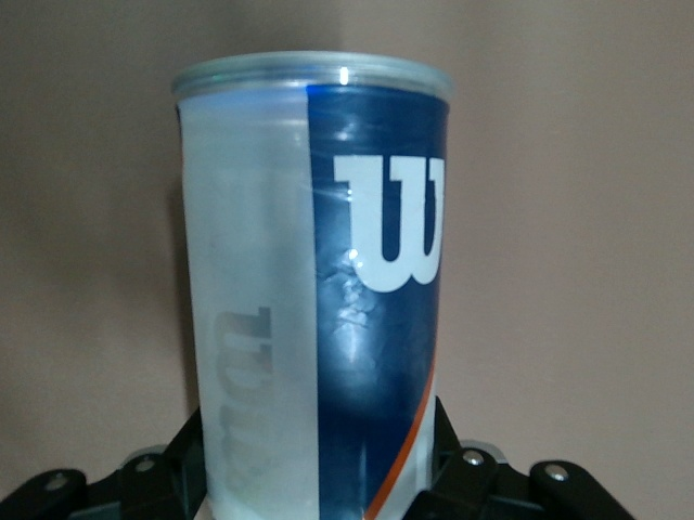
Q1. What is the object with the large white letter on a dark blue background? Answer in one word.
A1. Can

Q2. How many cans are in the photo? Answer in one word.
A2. One

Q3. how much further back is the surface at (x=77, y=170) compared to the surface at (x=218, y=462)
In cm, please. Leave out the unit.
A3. 4.7

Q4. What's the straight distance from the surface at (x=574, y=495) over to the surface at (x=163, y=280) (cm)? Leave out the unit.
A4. 16.3

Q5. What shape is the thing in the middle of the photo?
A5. An upright cylinder

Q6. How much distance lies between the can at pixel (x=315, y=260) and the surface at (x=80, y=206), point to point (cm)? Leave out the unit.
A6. 12.3

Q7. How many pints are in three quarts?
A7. There are six pints in three quarts.

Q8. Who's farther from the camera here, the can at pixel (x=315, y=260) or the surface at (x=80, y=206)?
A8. surface at (x=80, y=206)

